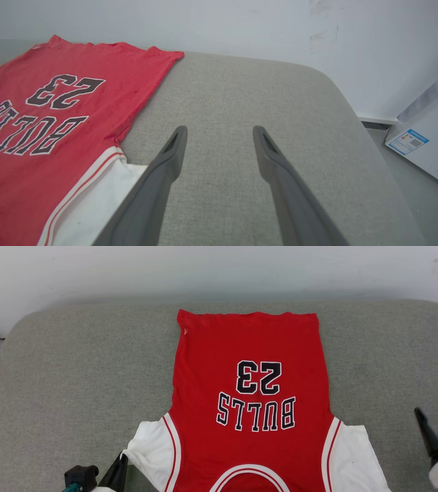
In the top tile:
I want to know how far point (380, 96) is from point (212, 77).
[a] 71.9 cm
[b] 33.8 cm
a
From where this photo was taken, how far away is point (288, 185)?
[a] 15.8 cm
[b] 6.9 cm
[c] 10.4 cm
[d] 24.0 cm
b
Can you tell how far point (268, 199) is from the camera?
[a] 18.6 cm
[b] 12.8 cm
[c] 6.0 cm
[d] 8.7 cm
a
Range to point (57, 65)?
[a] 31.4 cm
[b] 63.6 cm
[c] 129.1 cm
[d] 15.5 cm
a
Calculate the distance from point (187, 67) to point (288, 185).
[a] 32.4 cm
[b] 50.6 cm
a
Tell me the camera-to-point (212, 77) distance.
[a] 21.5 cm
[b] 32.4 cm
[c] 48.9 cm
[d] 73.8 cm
b
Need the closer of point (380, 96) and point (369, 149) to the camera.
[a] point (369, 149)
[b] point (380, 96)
a
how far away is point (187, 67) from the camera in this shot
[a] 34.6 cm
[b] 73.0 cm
a
